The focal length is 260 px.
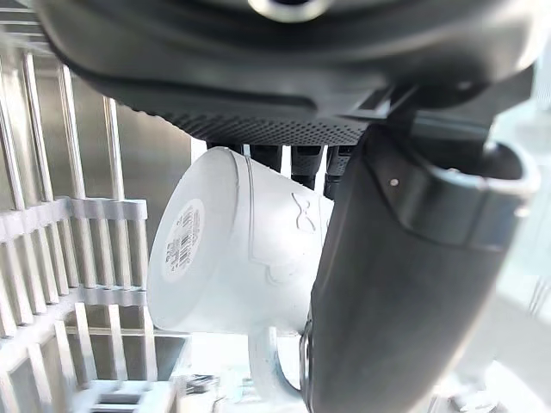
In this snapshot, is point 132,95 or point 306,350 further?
point 306,350

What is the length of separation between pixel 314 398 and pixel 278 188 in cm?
6.5

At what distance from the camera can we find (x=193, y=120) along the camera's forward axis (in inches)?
2.92

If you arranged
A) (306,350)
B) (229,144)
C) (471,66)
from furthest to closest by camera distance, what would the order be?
(229,144), (306,350), (471,66)

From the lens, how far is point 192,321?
0.081 m

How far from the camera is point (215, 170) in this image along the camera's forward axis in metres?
0.094

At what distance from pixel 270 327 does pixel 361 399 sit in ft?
0.112

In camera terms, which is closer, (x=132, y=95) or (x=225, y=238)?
(x=132, y=95)

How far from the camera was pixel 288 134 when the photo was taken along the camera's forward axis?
0.080m

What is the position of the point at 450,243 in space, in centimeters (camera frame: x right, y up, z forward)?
(2.9, -0.4, 4.6)

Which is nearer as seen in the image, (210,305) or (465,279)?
(465,279)

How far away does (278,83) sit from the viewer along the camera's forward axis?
47mm

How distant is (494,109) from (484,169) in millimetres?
11

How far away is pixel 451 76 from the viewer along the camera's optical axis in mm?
43

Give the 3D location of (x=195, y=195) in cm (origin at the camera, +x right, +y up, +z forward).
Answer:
(-3.6, 0.9, 9.9)

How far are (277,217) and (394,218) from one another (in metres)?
0.046

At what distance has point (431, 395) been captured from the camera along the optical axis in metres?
0.062

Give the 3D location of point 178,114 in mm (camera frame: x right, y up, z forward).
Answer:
(-27, 26, 64)

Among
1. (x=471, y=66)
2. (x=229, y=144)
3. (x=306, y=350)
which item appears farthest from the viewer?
(x=229, y=144)

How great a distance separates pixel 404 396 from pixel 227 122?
0.085 meters

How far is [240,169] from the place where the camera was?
87 millimetres

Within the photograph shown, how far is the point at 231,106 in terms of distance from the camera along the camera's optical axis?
54 mm
